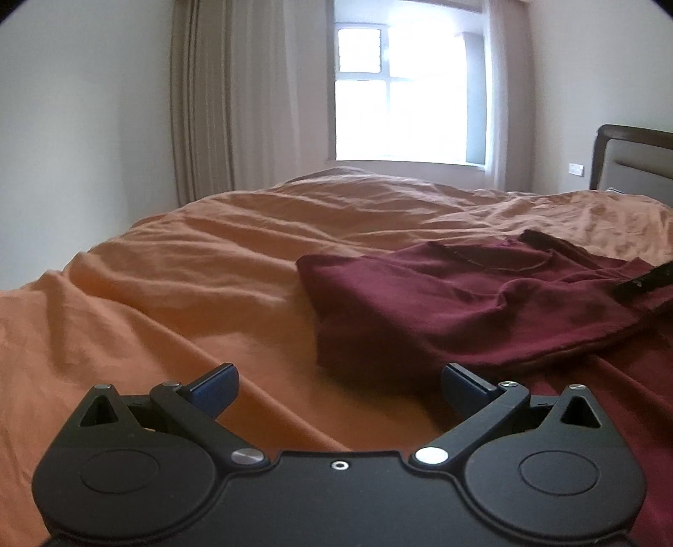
further back: the spot at (381, 395) or the spot at (235, 304) ... spot at (235, 304)
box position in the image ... can't see any box
real distance the spot at (420, 419) to the spot at (219, 44) (metres) ... 3.00
real distance the spot at (122, 101) to the orange bedspread at (177, 269) (metres) ... 2.18
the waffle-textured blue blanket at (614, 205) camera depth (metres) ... not in frame
